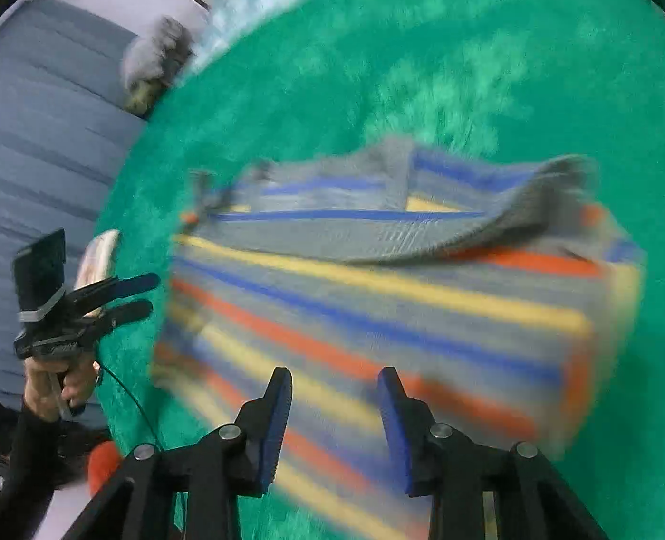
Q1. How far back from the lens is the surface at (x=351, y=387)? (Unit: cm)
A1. About 17.3 cm

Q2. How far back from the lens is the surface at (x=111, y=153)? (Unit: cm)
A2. About 145.8 cm

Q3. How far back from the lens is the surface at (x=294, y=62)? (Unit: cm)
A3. About 36.4 cm

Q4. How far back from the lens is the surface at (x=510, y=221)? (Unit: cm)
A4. About 14.0 cm

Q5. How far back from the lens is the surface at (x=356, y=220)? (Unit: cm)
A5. About 20.3 cm

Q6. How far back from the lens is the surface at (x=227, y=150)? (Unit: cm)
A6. About 37.8 cm

